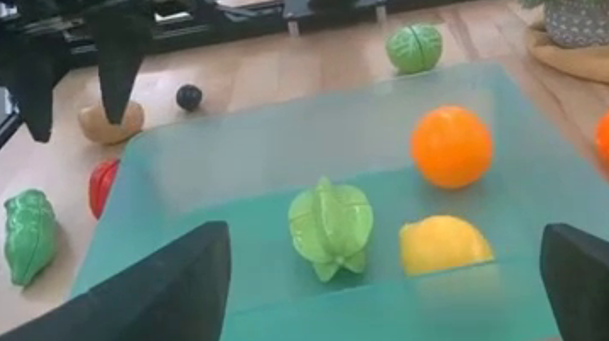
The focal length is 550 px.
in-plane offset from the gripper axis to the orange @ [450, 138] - Right 2.3 inches and down 2.1 inches
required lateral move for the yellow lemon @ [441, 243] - Right
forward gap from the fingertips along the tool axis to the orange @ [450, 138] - 9.3 inches
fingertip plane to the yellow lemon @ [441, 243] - 6.4 inches
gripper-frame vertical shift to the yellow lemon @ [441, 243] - Down 3.5 inches
